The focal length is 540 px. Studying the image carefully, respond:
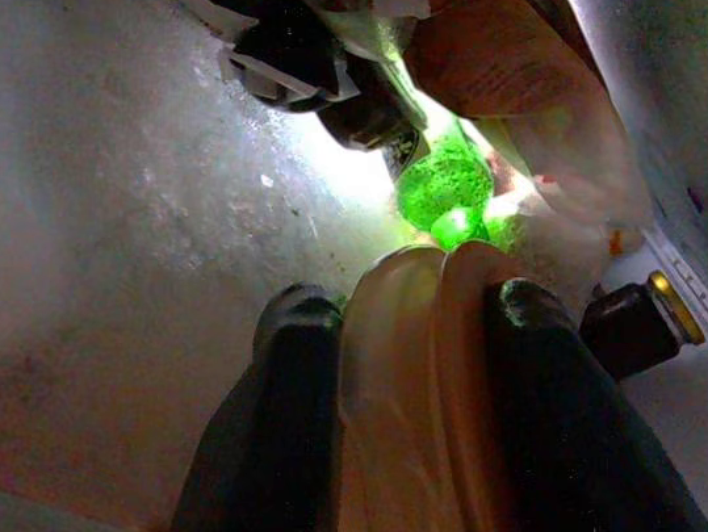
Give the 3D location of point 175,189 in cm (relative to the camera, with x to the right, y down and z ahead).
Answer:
(-5.4, -2.3, 16.4)

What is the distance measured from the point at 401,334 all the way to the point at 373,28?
187mm

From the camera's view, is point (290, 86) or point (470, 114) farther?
point (470, 114)

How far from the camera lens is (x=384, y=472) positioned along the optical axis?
0.237 ft

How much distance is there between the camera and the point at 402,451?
7.1 cm

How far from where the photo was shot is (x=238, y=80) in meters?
0.231

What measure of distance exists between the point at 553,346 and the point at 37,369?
3.47 inches

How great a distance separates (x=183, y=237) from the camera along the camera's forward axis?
0.157 m

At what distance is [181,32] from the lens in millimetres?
209

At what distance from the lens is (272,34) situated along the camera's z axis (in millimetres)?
220

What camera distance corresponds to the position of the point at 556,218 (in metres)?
0.344

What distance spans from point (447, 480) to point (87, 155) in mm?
118

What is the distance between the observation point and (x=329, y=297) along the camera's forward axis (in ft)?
0.288

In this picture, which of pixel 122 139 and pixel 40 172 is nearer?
pixel 40 172

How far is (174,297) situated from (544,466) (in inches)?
4.24

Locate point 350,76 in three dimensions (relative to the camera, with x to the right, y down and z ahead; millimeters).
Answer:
(-2, -92, 264)

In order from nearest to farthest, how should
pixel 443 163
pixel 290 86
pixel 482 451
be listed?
pixel 482 451
pixel 290 86
pixel 443 163

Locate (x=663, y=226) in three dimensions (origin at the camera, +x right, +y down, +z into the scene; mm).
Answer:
(279, -35, 471)

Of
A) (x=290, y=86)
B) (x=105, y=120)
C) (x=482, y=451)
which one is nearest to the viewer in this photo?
(x=482, y=451)

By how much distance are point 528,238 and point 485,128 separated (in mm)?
73

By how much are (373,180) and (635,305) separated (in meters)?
0.229

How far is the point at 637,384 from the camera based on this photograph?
0.441 meters

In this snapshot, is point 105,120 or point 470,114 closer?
point 105,120
